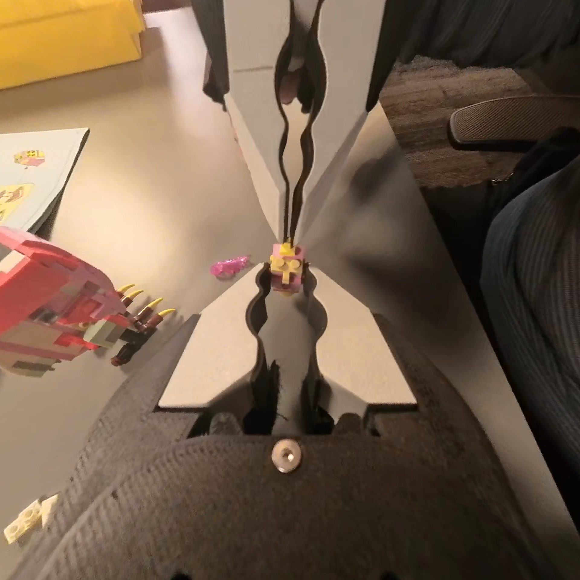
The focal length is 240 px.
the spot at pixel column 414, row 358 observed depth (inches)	3
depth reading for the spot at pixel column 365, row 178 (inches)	8
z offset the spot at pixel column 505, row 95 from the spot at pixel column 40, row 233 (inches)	41
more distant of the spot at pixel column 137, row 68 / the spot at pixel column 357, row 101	spot at pixel column 137, row 68
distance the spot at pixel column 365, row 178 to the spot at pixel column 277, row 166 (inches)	5
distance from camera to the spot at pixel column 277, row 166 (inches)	4
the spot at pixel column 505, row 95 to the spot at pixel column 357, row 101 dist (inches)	72
